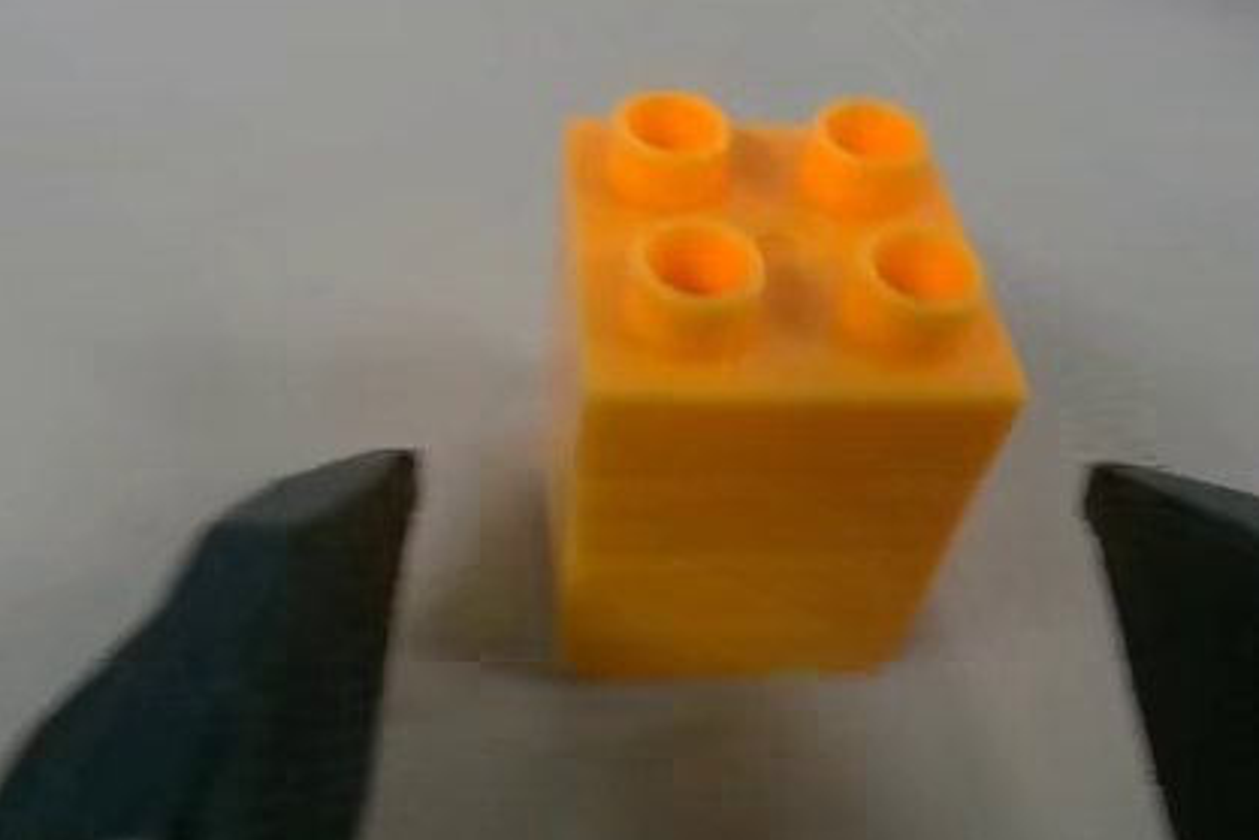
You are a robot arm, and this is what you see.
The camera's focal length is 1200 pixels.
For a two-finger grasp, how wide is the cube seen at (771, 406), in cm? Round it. 3 centimetres
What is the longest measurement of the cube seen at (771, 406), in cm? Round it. 5 centimetres
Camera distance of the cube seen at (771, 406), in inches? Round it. 4 inches
